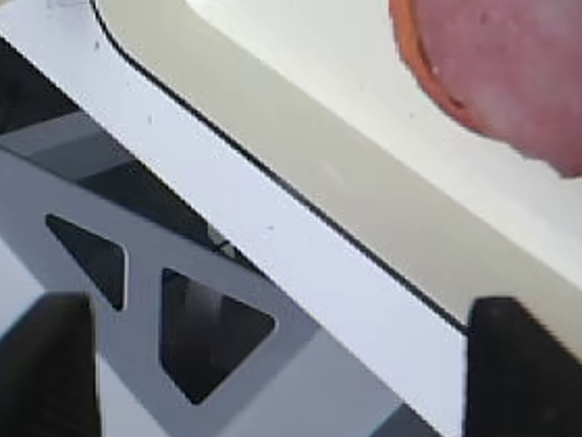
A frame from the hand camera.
In this picture, how far from the camera is the meat patty located at (566, 1)? Round it. Use a full sentence.
The meat patty located at (566, 1) appears at a camera distance of 6 inches.
Camera distance of point (541, 204)? Round it. Use a full sentence.
Point (541, 204) has a depth from the camera of 9 inches.
Find the distance between point (171, 182) and the camera. Round it. Use a full sentence.
The distance between the lens and point (171, 182) is 13 inches.
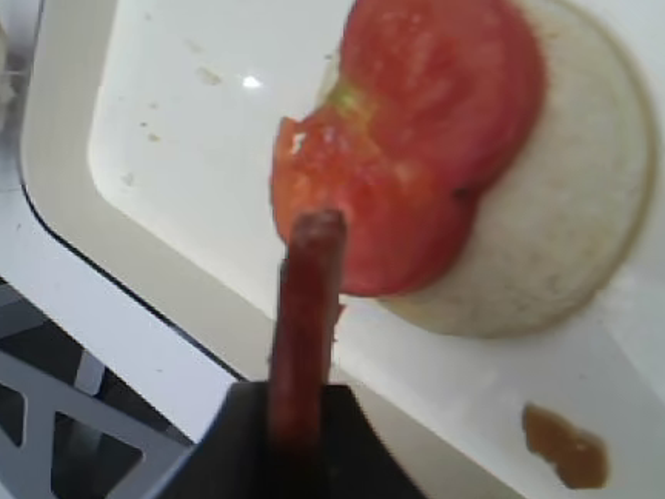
In this picture, how far from the camera is the stacked tomato slices located at (413, 145)? Round it. Use a full sentence.
The stacked tomato slices located at (413, 145) appears at a camera distance of 7 inches.
Camera distance of point (625, 127)? Round it. Use a full sentence.
Point (625, 127) has a depth from the camera of 7 inches.
Find the distance between point (374, 159) and the camera. Round it. Use a full sentence.
The distance between the lens and point (374, 159) is 8 inches.
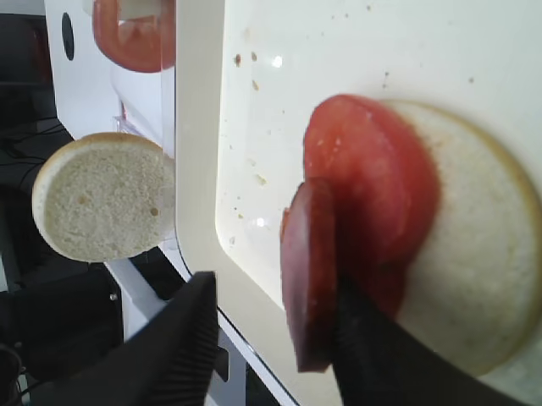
In this picture, how far from the camera is point (179, 382)? Round it. Use a full sentence.
Point (179, 382) appears at a camera distance of 3 inches.
Camera distance of the meat patty located at (309, 271)? Round it. Use a full sentence.
The meat patty located at (309, 271) has a depth from the camera of 4 inches.
Find the distance between point (387, 169) and the camera. Round it. Use a full sentence.
The distance between the lens and point (387, 169) is 5 inches.
